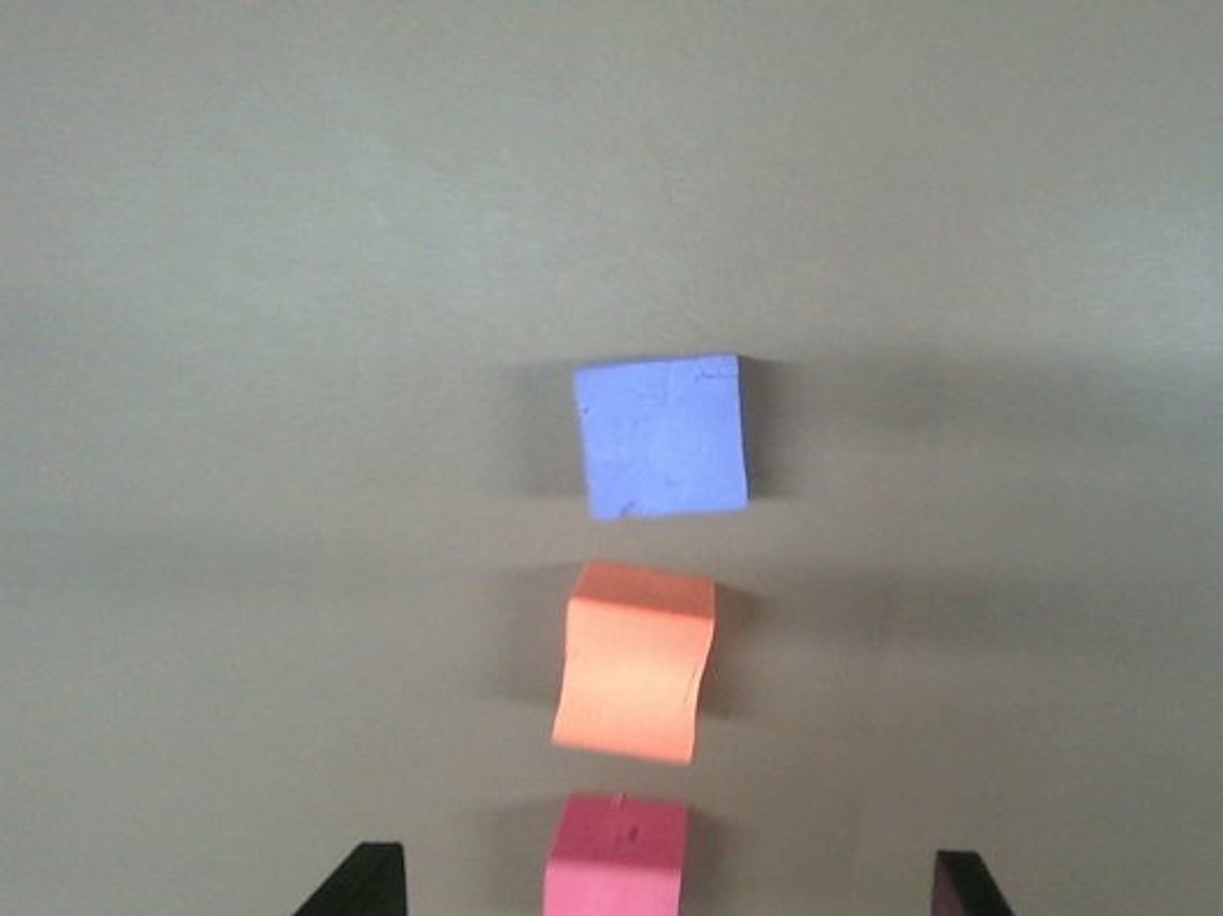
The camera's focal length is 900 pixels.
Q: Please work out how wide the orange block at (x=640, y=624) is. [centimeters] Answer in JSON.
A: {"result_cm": 6}
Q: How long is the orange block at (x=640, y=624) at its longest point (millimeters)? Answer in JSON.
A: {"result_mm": 81}
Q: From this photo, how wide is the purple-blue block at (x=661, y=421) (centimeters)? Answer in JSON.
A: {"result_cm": 6}
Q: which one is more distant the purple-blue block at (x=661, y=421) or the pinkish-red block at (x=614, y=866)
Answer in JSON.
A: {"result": "pinkish-red block"}
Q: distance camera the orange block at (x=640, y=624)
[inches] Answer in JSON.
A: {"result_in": 14}
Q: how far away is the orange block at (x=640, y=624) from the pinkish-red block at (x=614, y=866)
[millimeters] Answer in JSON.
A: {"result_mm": 114}
